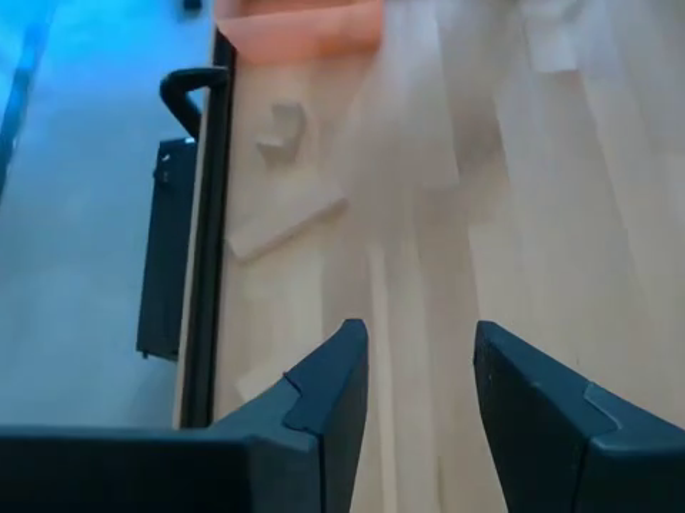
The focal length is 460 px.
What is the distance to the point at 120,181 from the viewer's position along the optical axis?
178.1 cm

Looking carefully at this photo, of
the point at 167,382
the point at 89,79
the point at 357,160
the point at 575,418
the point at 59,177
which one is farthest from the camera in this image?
the point at 89,79

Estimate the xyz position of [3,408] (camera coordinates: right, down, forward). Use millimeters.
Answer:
(-1047, 473, 1507)

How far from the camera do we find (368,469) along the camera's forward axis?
372 millimetres

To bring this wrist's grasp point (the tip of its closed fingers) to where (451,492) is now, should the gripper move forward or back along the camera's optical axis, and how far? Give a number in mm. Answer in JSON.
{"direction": "forward", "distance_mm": 244}

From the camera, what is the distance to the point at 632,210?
1.327 feet

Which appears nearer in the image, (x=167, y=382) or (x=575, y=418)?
(x=575, y=418)

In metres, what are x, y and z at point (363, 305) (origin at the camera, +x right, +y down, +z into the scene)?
(0.020, 0.046, 0.426)

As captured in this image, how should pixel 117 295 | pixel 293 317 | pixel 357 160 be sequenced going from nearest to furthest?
pixel 293 317 < pixel 357 160 < pixel 117 295

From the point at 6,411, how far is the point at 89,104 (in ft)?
3.996

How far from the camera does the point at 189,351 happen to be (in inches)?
16.83

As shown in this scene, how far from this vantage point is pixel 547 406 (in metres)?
0.067

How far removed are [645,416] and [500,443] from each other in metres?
0.031

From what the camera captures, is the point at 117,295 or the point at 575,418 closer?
the point at 575,418

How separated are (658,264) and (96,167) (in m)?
1.933

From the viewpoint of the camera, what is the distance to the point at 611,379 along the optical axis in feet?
1.166

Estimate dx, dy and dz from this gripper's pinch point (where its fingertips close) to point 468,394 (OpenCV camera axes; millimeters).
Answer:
(86, 95, 268)

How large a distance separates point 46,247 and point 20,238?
0.130 meters

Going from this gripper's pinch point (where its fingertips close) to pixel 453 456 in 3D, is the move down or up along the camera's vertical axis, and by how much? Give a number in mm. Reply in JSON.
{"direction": "down", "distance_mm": 141}

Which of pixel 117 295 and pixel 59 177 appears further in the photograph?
pixel 59 177

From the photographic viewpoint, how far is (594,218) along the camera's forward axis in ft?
1.343

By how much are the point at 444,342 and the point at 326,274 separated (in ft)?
0.424

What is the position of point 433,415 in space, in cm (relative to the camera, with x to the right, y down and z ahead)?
(7.6, 13.2, 37.6)

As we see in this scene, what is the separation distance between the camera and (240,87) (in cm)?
56.3

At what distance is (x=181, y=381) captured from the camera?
0.417 meters

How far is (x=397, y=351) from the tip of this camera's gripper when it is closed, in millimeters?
303

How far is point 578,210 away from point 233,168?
14.12 inches
